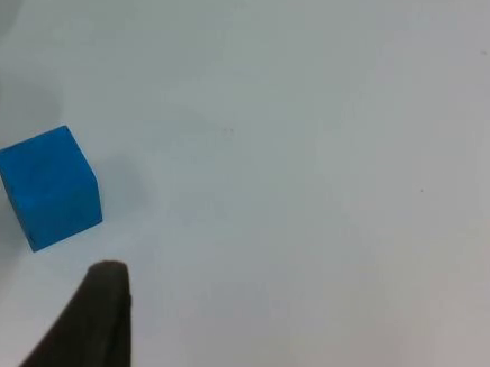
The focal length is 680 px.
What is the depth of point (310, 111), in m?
0.506
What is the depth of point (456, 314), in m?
0.405
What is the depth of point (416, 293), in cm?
41.4
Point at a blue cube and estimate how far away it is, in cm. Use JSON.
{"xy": [48, 185], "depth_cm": 40.7}
